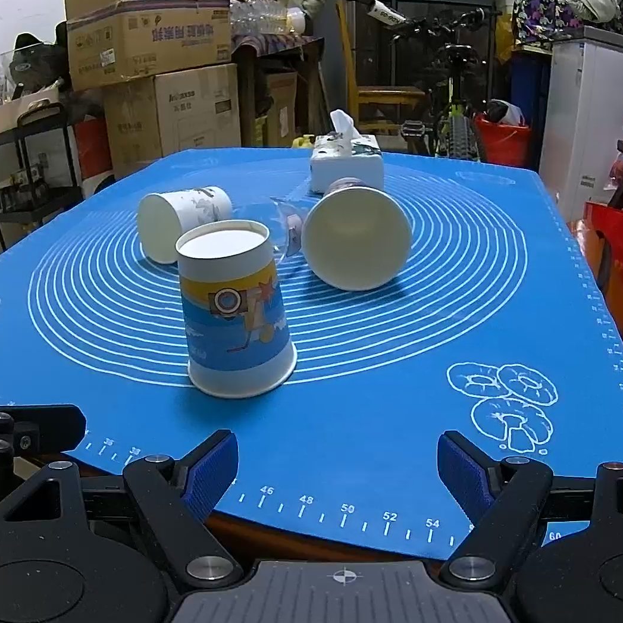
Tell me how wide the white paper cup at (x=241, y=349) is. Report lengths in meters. The width across the white paper cup at (x=241, y=349) works out to 0.055 meters.
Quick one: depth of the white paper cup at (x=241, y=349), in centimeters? The camera sees the white paper cup at (x=241, y=349) at a depth of 23.8 centimeters.
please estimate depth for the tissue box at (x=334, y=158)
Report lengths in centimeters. The estimated depth of the tissue box at (x=334, y=158) from the camera is 51.5 centimeters.
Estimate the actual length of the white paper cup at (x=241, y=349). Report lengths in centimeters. The estimate for the length of the white paper cup at (x=241, y=349) is 10.2 centimeters.
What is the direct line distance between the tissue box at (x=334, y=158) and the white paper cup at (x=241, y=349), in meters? Measured in 3D, the distance from the tissue box at (x=334, y=158) to the white paper cup at (x=241, y=349) is 0.359 meters.
